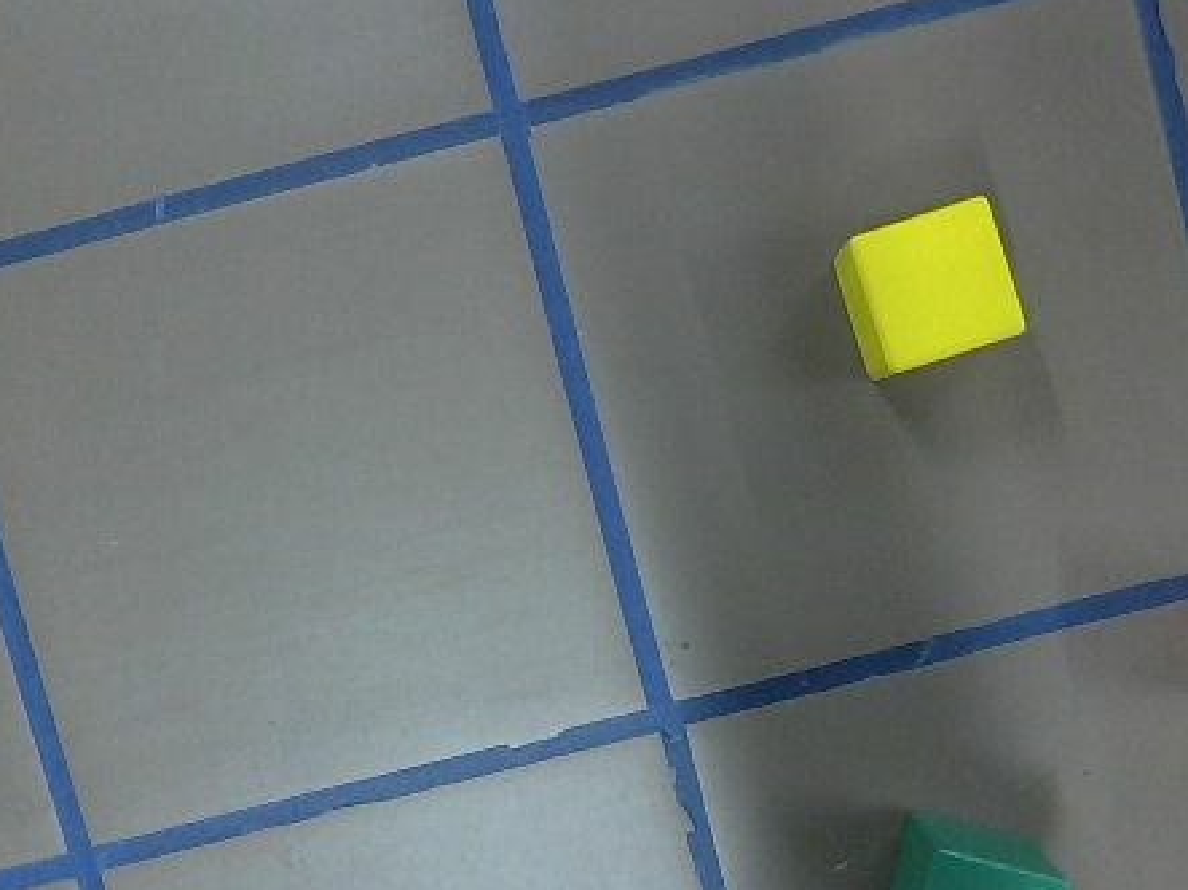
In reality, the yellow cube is 0.055 metres wide.
